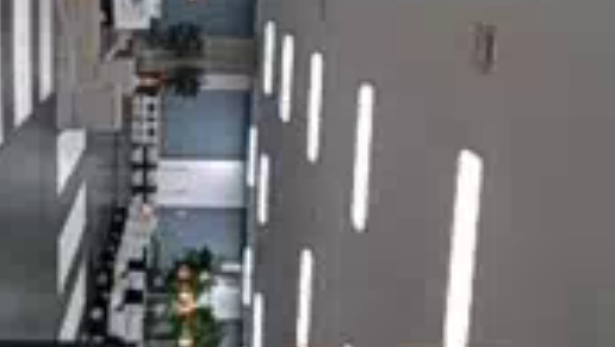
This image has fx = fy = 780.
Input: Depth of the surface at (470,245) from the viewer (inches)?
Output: 178.0 in.
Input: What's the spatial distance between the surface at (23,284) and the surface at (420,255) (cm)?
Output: 269.9 cm.
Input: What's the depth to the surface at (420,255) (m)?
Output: 5.343 m.
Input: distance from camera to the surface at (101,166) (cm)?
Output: 1050.0 cm.
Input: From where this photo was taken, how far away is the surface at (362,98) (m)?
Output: 6.769 m.
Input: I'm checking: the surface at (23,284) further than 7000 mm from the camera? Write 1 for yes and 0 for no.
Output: 0
